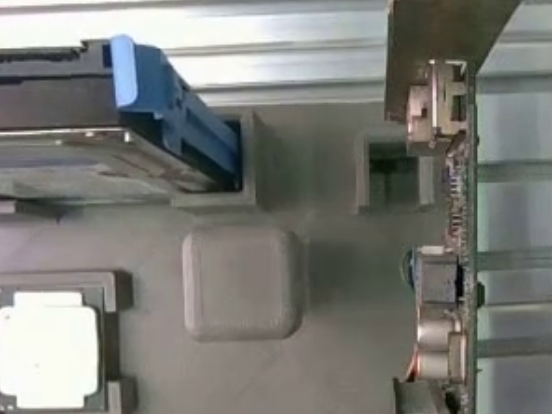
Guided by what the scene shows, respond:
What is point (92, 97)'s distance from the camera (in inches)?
7.30

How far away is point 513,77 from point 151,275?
0.184 meters

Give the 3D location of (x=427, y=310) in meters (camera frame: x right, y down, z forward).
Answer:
(0.031, 0.021, 0.148)

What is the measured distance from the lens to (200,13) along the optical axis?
35.0cm

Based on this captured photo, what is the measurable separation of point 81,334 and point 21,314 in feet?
0.087

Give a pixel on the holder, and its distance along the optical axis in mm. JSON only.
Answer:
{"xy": [306, 381], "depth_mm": 324}

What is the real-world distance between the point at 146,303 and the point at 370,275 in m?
0.099

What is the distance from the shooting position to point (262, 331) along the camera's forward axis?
19.0 centimetres

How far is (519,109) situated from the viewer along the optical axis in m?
0.327

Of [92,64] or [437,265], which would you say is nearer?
[437,265]

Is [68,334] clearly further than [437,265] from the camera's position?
Yes

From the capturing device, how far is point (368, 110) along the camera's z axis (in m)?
0.330

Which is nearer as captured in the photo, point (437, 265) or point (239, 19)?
point (437, 265)

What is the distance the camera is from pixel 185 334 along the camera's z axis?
0.329 metres

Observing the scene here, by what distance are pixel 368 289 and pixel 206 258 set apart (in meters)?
0.146

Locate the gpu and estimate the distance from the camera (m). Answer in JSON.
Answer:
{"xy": [446, 288], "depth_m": 0.144}

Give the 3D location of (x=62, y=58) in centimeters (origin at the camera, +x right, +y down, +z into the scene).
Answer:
(-5.0, -3.4, 18.9)

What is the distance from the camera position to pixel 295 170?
0.332 metres

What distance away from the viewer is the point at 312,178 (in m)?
0.331
